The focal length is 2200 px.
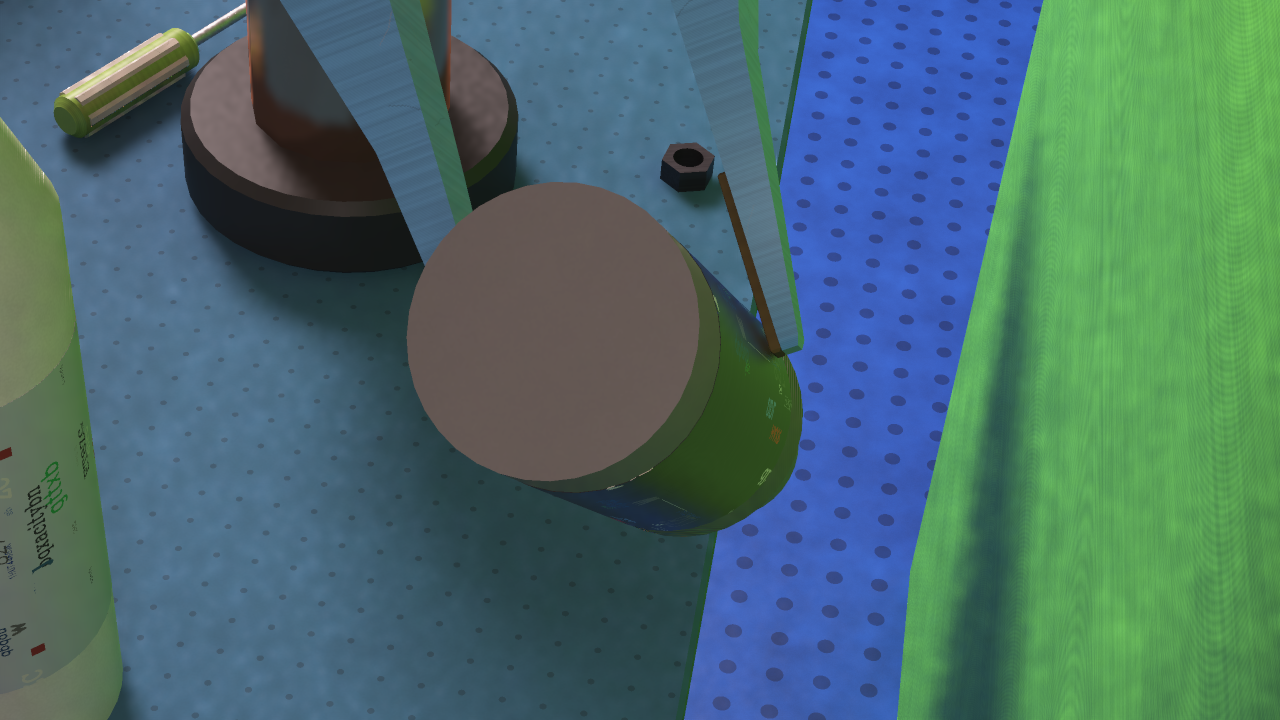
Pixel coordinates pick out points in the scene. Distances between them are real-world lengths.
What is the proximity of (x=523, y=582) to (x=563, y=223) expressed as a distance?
16.55 inches

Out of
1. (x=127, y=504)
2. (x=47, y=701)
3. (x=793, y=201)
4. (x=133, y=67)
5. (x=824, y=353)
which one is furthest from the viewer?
(x=793, y=201)

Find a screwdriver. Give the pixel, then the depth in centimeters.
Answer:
(134, 78), 90.1 centimeters

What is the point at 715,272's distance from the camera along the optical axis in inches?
33.97

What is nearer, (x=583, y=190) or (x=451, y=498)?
(x=583, y=190)

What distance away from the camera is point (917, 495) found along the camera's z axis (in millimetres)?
1703

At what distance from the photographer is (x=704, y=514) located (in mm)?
386

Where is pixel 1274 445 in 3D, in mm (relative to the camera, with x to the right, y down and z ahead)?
(149, 20, 519)

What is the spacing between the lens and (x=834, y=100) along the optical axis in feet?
6.814

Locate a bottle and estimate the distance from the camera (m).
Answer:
[601,363], 0.324 m

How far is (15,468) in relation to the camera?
586 mm

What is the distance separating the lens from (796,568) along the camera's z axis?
1638mm

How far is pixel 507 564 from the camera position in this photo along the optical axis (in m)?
0.743

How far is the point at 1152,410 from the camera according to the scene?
0.695m

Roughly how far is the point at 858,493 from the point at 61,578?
1125mm

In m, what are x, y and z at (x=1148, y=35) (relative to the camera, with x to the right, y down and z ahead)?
(0.193, -0.123, 0.838)

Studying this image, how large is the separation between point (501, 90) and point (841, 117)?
120.7 centimetres

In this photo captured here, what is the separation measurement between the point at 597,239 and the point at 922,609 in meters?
1.176

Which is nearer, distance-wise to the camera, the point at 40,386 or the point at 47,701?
the point at 40,386
